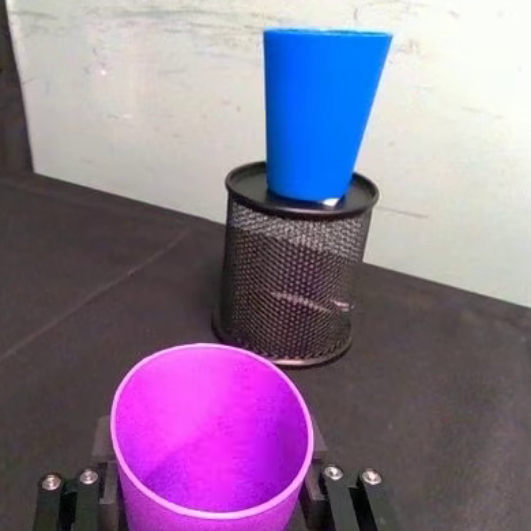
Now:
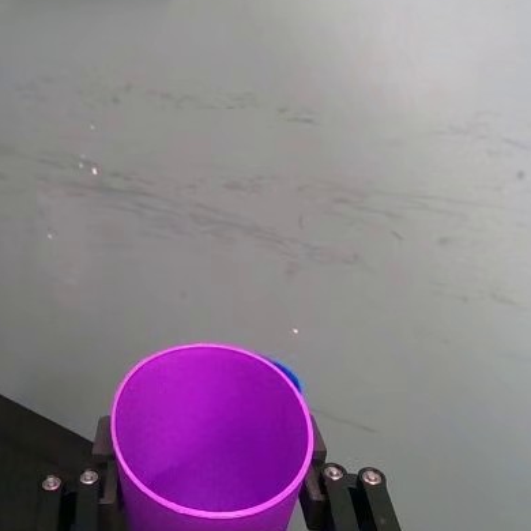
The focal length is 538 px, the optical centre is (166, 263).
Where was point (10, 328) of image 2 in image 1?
[69, 172]
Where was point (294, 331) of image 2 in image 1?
hidden
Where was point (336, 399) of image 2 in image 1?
[389, 191]
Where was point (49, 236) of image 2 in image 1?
[103, 72]
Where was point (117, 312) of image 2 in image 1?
[174, 138]
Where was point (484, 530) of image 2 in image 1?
[524, 293]
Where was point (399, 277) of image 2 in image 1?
[455, 57]
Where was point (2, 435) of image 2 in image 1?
[96, 208]
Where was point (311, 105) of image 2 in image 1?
out of view
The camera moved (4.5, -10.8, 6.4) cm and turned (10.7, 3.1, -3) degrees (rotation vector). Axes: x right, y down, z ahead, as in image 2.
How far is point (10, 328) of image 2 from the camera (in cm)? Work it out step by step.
Same point in image 1: (69, 172)
Lens distortion: small
With the camera's turn undone = (69, 172) rotated by (-10.7, -3.1, 3) degrees = (43, 267)
Shift in y = 267 - 328 = -61 px
Pixels from centre = 267 - 263 = 4 px
Depth = (focal length · move down - pixels from centre · move ahead) / shift = (538 · (-10.8) - 4 · 6.4) / (-61) = (-5810.4 - 25.6) / (-61) = -5836 / (-61) = 95.7 cm
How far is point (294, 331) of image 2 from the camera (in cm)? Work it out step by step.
Same point in image 1: hidden, so can't triangulate
Depth ≈ 63.8 cm
